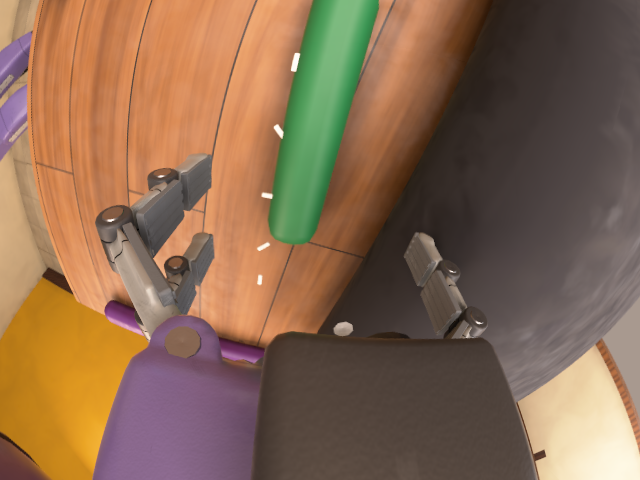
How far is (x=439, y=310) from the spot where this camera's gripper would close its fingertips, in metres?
0.09

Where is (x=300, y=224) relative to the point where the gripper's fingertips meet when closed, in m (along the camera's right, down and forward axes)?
(-0.017, -0.009, 0.115)

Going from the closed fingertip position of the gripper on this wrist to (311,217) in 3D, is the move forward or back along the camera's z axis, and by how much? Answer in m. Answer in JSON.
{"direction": "forward", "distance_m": 0.113}

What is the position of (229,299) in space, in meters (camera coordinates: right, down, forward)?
(-0.159, 0.105, 0.417)

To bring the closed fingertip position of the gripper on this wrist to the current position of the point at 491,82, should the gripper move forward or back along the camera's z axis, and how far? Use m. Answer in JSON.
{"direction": "back", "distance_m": 0.037}

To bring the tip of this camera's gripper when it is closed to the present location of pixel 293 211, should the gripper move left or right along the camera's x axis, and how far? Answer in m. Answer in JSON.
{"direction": "left", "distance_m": 0.024}

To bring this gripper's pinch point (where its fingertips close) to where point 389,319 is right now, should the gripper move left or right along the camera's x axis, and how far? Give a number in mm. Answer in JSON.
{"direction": "right", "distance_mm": 61}

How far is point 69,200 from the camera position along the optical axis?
0.935 ft

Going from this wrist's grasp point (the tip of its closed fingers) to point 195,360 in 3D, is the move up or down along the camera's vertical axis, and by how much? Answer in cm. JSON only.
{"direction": "down", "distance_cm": 3.0}

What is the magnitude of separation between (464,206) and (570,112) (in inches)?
3.67

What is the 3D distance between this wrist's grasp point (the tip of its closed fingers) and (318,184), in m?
0.10

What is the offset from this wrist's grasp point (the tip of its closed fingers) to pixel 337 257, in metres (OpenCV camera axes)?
(0.028, 0.033, 0.207)

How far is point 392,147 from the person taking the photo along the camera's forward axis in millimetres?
266

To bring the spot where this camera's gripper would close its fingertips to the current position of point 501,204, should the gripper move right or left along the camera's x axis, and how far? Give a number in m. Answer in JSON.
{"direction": "right", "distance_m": 0.108}

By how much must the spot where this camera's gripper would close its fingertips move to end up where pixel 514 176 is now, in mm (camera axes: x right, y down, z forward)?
(113, -28, -44)

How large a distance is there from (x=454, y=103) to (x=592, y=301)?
19.6 cm

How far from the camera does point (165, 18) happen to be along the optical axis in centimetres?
16.2

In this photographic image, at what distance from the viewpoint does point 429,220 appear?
17.0 cm

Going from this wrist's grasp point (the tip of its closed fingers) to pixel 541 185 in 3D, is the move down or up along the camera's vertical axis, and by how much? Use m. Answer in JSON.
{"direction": "up", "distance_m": 0.023}
